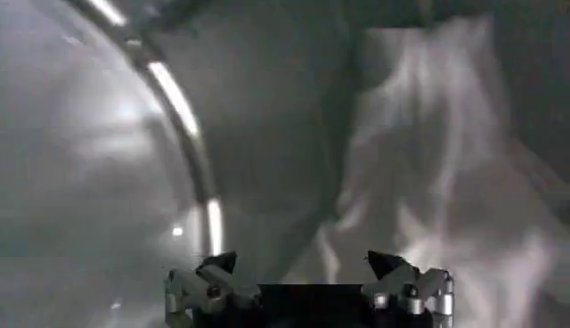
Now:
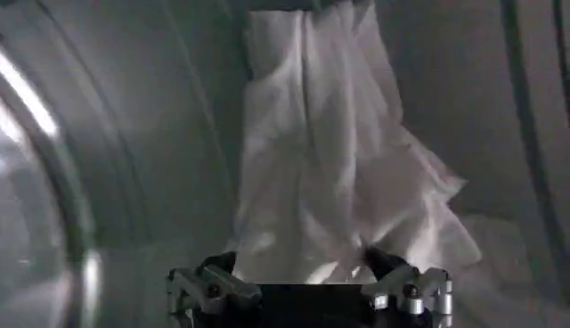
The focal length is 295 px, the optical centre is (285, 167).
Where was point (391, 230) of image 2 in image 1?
[489, 234]
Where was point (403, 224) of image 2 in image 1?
[502, 229]
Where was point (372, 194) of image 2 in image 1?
[472, 198]
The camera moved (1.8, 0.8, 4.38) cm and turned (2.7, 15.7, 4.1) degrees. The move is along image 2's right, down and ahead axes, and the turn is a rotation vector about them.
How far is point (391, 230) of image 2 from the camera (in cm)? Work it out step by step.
Same point in image 1: (489, 234)
Lens distortion: small
Corrected for the turn = (489, 234) rotated by (-2.7, -15.7, -4.1) degrees = (392, 229)
Parallax in x = 392 − 391 = 1 px, too small to triangulate
Depth ≈ 24.4 cm
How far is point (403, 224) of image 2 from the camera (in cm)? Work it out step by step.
Same point in image 1: (502, 229)
Lens distortion: small
Corrected for the turn = (502, 229) rotated by (-2.7, -15.7, -4.1) degrees = (401, 223)
Parallax in x = 401 − 403 = -2 px, too small to triangulate
Depth ≈ 24.4 cm
